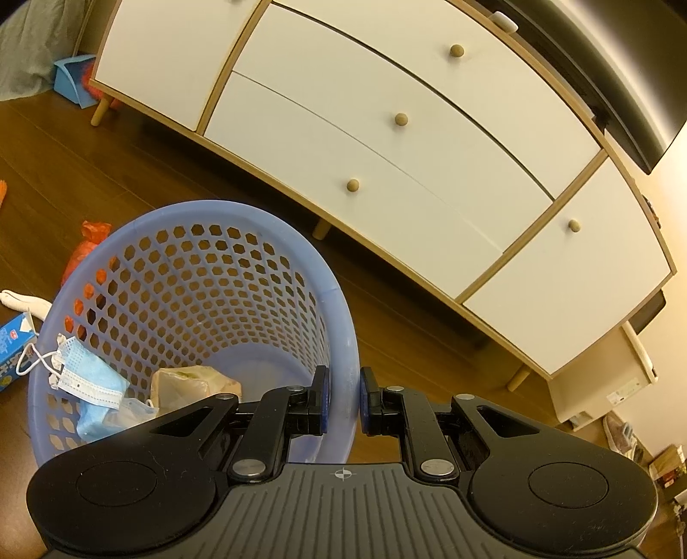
Depth estimate for the spot at pixel <144, 101>, please. (Unit: cm) Roughly is fine. Digits only.
48
Work out how far the spot at pixel <282, 410> is from the camera's viewpoint. (Unit: cm) Roughly is fine. Digits only.
8
For this image, determine the depth of the spot at pixel <381, 40>. (Unit: cm) Roughly is fine. Digits only.
37
